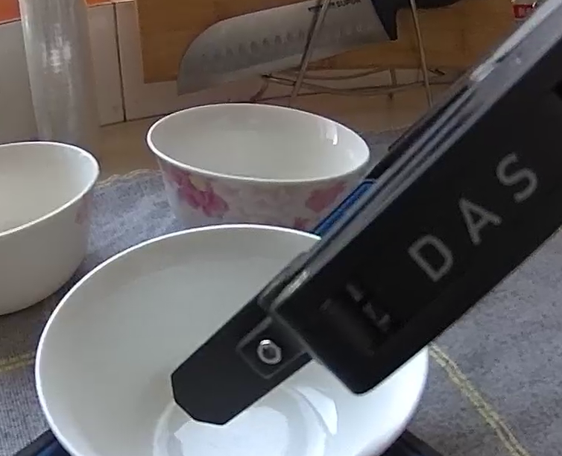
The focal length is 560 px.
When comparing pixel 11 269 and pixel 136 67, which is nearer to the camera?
pixel 11 269

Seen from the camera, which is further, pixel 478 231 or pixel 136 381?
pixel 136 381

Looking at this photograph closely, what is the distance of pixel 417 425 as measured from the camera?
18.9 cm

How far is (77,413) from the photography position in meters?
0.132

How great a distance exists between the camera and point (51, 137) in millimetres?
369

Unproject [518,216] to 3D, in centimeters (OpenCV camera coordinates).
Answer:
(3.0, -0.2, 6.5)

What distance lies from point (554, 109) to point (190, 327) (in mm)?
145

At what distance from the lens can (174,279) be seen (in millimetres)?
184

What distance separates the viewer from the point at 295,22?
1.325 feet

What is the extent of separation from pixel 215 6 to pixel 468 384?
1.027ft

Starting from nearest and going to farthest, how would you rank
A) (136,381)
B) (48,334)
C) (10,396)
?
1. (48,334)
2. (136,381)
3. (10,396)

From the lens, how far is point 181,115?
11.81 inches

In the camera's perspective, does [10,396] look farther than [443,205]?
Yes

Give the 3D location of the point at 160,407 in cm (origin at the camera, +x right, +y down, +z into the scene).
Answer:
(-3.8, 5.7, 16.8)

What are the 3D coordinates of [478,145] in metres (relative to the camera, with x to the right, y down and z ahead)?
(0.024, -0.010, 0.065)

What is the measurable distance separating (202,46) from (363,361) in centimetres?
35.1

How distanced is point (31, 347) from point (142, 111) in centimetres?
30.0

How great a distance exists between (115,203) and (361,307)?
0.906 feet

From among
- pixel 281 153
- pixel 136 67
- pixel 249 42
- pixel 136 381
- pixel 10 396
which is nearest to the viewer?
pixel 136 381

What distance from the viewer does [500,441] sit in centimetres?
18.3

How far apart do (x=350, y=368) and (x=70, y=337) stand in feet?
0.342

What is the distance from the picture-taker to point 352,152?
0.947 ft

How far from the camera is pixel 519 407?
198 mm
